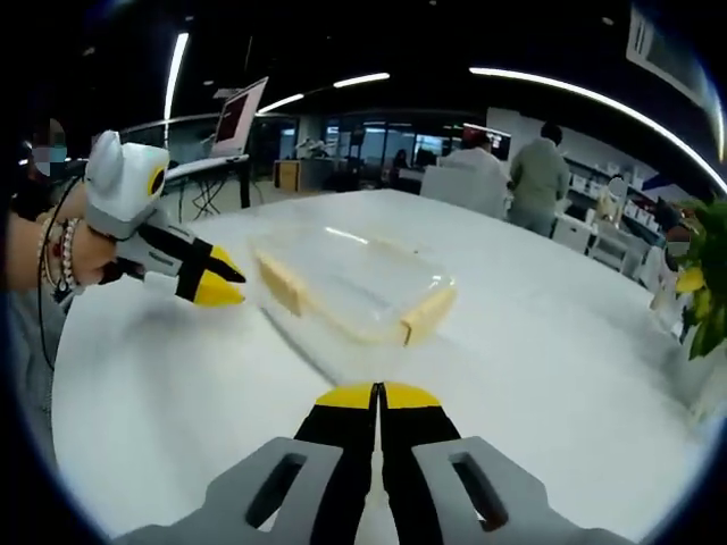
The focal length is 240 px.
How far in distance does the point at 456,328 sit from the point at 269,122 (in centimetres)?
631.6

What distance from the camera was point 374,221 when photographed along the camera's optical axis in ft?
1.867

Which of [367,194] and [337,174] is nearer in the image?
[367,194]

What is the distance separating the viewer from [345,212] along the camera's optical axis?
2.023 ft

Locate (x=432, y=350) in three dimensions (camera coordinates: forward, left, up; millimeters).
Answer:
(214, -56, -69)

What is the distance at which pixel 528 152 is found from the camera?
1690 mm

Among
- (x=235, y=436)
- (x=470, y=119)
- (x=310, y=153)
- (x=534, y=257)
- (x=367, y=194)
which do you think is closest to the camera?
(x=235, y=436)

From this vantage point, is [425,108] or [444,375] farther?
[425,108]

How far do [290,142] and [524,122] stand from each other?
18.075ft

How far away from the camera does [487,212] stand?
1.172m

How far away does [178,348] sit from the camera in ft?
0.549

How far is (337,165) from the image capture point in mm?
5149

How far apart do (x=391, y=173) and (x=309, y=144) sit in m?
2.167

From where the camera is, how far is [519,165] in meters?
1.811

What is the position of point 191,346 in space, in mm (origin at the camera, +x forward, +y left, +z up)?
(173, 173, -67)

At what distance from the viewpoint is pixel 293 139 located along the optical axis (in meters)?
5.029

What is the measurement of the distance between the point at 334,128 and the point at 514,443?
6133 millimetres
